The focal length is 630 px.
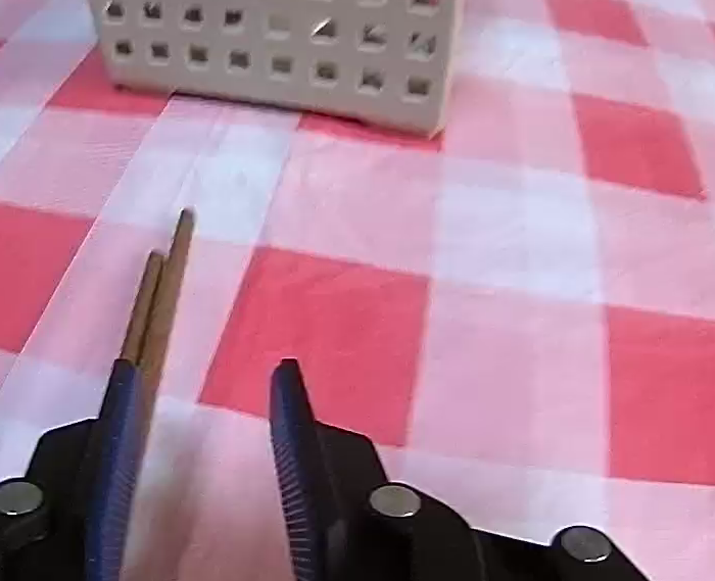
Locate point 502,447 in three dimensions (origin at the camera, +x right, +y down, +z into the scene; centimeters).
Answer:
(3.9, 4.1, 16.0)

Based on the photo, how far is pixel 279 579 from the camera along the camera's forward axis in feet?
0.445

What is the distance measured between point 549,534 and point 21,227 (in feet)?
0.627

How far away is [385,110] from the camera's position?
224 millimetres

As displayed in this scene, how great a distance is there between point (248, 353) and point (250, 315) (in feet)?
0.043

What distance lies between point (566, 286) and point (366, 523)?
13.5cm

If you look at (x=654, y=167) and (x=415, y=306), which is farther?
(x=654, y=167)

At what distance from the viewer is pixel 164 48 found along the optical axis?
0.225 metres

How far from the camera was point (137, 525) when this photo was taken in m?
0.138

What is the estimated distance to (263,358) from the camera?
0.563ft

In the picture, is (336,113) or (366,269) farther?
(336,113)

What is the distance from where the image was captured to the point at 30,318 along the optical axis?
173mm

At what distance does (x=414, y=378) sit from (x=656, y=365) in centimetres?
7.7

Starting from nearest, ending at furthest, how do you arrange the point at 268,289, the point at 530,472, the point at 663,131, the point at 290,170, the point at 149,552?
the point at 149,552
the point at 530,472
the point at 268,289
the point at 290,170
the point at 663,131

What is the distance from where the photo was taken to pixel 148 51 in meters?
0.224

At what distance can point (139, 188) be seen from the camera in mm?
209

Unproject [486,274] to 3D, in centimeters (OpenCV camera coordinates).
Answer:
(4.1, -0.4, 19.5)

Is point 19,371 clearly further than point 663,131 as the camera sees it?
No

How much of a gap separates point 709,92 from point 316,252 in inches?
8.85

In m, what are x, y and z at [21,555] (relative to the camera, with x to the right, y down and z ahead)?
(-0.038, 0.033, 0.063)

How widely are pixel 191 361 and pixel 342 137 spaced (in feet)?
0.348

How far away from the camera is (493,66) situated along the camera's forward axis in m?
0.268

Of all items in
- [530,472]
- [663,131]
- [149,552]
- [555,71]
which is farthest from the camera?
[555,71]
